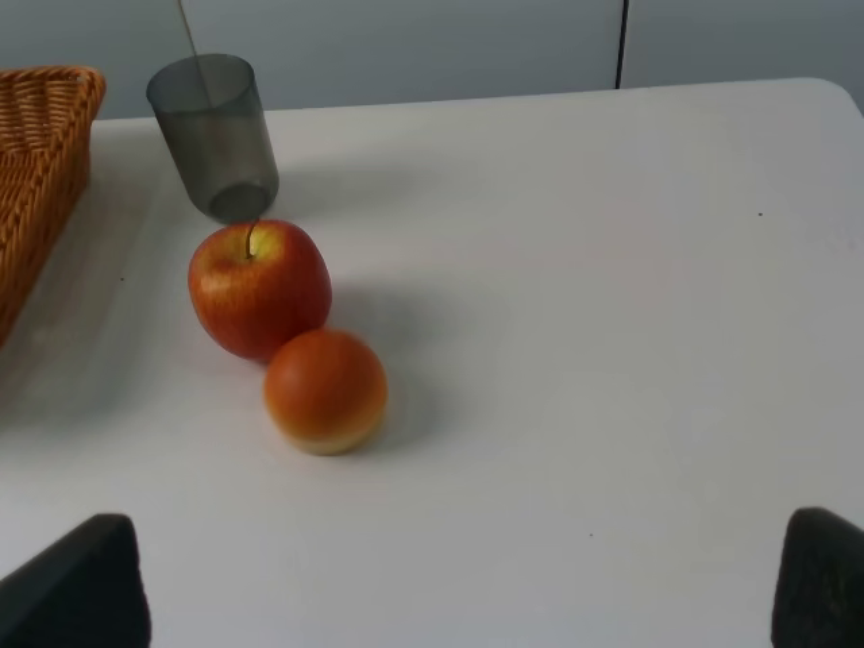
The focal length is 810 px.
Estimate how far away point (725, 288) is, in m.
0.493
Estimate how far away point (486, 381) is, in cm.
46.2
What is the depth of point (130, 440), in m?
0.455
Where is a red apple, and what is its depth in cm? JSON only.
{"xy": [259, 286], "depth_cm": 43.4}
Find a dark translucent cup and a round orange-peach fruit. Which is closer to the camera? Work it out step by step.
Dark translucent cup: at (213, 135), depth ≈ 51.9 cm
Round orange-peach fruit: at (326, 392), depth ≈ 40.9 cm
Depths: 40.9 < 51.9
Closer to the camera: round orange-peach fruit
